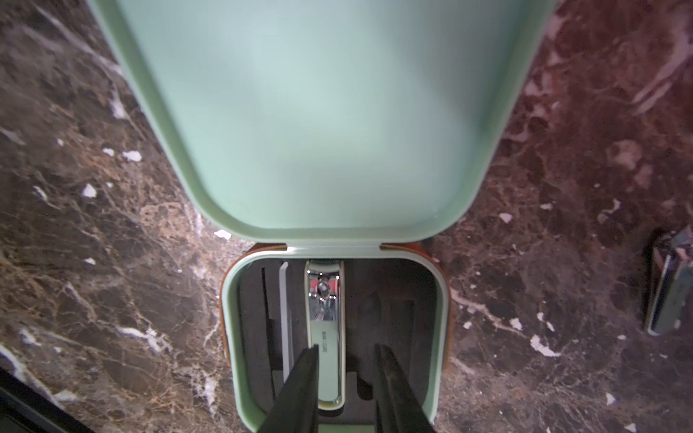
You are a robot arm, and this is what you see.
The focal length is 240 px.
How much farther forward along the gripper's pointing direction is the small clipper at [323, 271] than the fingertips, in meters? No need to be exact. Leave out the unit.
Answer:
0.03
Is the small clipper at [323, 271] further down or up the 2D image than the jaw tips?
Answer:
Up.
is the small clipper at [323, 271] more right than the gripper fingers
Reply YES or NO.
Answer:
NO.
